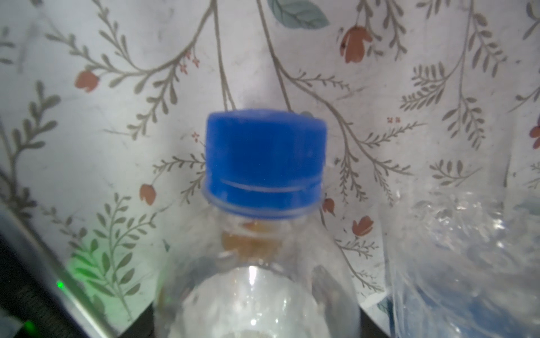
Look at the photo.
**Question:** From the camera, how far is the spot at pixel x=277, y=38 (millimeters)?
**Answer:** 74 millimeters

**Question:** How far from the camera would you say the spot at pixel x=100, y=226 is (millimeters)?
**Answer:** 85 millimeters

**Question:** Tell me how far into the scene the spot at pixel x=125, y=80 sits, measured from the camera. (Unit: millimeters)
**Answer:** 71 millimeters

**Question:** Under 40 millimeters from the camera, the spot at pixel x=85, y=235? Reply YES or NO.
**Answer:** NO

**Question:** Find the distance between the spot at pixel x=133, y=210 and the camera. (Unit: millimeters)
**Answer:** 85 millimeters

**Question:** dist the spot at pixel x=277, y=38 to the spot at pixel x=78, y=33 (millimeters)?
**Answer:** 70 millimeters

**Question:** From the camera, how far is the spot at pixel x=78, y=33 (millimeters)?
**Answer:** 65 millimeters

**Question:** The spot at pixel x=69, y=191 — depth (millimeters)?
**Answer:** 79 millimeters

